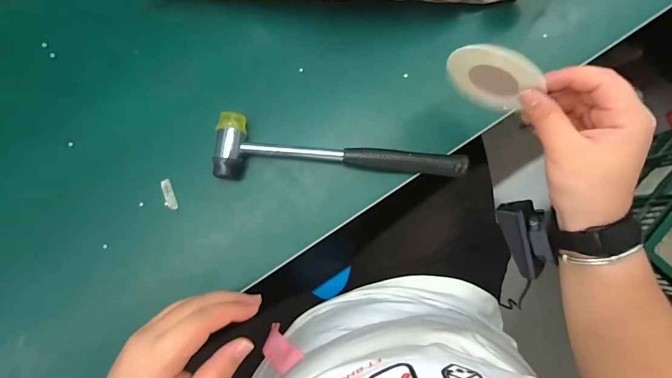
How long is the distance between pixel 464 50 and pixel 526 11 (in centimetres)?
16.9

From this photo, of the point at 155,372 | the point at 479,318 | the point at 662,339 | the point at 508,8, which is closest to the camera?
the point at 155,372

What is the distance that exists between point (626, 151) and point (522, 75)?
0.310ft

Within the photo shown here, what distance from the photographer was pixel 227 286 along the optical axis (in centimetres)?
37.5

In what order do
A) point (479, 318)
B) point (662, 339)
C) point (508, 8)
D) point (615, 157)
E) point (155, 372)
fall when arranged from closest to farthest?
point (155, 372) → point (615, 157) → point (662, 339) → point (508, 8) → point (479, 318)

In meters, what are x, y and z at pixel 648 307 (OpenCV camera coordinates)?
(0.270, 0.102, 0.296)

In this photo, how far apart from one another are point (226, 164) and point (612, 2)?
468mm

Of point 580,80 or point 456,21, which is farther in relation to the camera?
point 456,21

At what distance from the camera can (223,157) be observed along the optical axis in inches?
13.98

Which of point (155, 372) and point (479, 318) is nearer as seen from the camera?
point (155, 372)

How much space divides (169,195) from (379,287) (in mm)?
289

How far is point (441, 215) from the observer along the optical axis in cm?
49.3

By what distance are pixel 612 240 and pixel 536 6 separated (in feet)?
0.921

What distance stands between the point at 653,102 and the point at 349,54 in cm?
109.4

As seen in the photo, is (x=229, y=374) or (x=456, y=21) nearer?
(x=229, y=374)

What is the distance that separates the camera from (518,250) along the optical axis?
0.324 metres

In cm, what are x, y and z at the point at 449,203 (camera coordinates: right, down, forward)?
(16.1, 2.0, 48.9)

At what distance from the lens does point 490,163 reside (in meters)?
0.597

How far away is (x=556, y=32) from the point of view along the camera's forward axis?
392 mm

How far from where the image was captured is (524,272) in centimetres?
32.8

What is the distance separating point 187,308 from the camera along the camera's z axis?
25.9cm

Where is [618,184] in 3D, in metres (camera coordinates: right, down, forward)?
(0.216, -0.003, 0.262)

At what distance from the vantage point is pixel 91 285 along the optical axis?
605 millimetres
